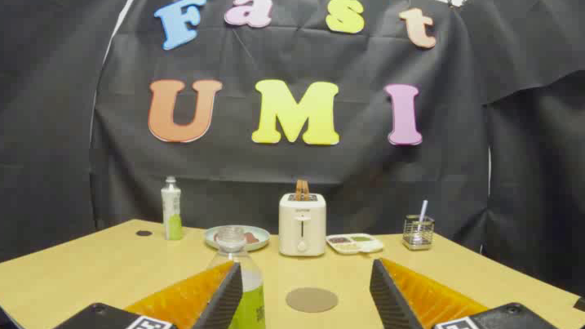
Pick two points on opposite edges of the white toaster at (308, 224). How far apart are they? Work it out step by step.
Physical size ~ 11.7 cm
Opposite edges: (279, 224), (325, 224)
Size in pixels = 325 - 279 = 46 px
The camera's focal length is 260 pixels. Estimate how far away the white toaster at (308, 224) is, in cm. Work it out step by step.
Distance = focal length * physical size / size in pixels = 260 * 11.7 / 46 = 66.1 cm
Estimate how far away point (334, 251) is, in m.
0.688
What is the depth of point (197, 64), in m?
0.946
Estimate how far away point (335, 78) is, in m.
0.998
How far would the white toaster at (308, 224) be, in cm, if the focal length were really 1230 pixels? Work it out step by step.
Distance = focal length * physical size / size in pixels = 1230 * 11.7 / 46 = 312.8 cm
